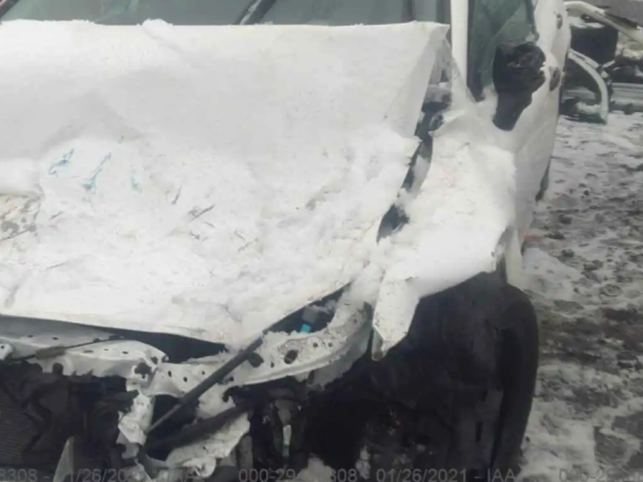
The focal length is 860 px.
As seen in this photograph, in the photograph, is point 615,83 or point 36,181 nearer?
point 36,181

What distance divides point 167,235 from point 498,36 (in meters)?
1.79

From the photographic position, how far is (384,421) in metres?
2.13

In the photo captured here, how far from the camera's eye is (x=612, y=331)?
378 cm

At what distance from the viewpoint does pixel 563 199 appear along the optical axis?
17.0 ft

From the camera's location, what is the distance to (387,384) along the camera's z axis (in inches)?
77.9

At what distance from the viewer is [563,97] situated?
6.50m

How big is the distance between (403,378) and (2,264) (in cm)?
95

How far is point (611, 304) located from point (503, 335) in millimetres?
1829

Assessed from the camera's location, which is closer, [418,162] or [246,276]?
[246,276]

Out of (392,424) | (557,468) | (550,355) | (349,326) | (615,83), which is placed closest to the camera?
(349,326)

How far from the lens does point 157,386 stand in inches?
66.7

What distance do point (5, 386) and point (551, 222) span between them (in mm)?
3637

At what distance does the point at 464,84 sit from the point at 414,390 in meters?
1.04

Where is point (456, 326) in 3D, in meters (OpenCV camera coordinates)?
(0.31, 0.20, 2.08)

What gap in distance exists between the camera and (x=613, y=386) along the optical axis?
11.1 ft

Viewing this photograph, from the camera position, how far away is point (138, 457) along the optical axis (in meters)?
1.70

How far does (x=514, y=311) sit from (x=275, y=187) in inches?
27.5

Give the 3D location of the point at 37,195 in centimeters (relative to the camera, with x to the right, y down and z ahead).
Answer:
(-72, -12, 213)

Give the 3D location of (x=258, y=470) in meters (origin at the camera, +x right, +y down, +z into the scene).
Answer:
(-0.14, 0.50, 1.87)

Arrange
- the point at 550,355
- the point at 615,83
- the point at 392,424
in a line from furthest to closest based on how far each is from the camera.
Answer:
1. the point at 615,83
2. the point at 550,355
3. the point at 392,424

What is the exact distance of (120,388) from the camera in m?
1.77
